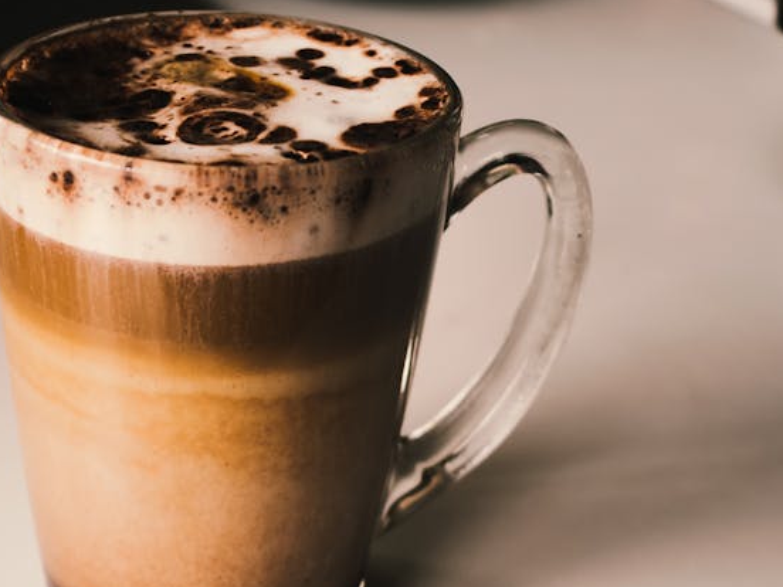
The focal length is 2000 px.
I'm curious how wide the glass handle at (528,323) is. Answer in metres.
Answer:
Somewhere near 0.030 metres.
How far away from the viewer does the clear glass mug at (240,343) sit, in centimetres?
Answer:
31.8 centimetres or so.
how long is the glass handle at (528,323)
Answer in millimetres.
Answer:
around 79 millimetres
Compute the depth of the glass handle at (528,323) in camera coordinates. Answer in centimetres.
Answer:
Somewhere near 37.6 centimetres.
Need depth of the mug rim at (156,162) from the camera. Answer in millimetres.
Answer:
Somewhere near 302 millimetres.
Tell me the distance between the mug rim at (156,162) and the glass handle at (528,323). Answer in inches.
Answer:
It's about 4.0 inches.
